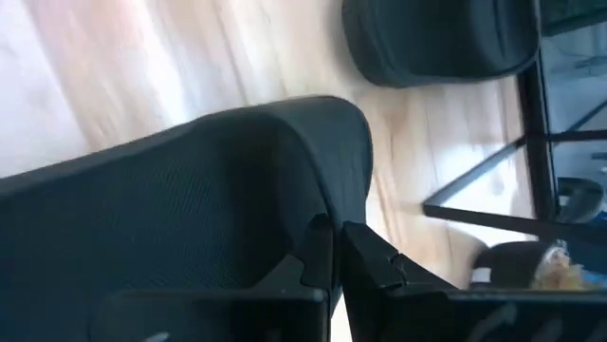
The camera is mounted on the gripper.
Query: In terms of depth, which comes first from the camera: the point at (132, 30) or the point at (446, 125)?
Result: The point at (132, 30)
